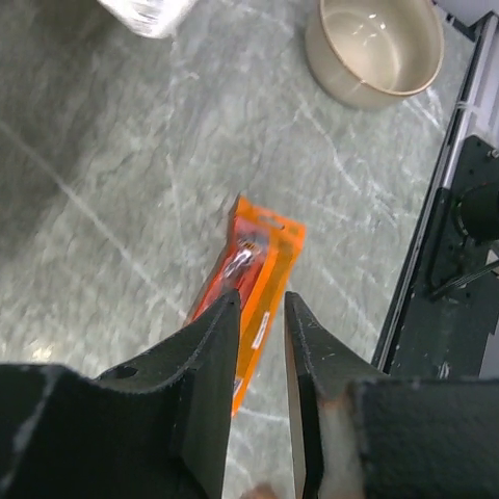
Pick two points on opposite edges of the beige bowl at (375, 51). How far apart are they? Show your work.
Physical span ~ 14.1 cm
Edges: (307, 54), (442, 54)
Span in the image = 442 - 307 = 135 px
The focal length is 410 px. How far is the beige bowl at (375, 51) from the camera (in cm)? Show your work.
Distance = focal length * physical span / span in the image = 410 * 14.1 / 135 = 42.8 cm
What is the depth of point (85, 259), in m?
0.326
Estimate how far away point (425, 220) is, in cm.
45.6
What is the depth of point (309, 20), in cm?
40.4
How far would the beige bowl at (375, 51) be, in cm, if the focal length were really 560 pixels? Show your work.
Distance = focal length * physical span / span in the image = 560 * 14.1 / 135 = 58.5 cm
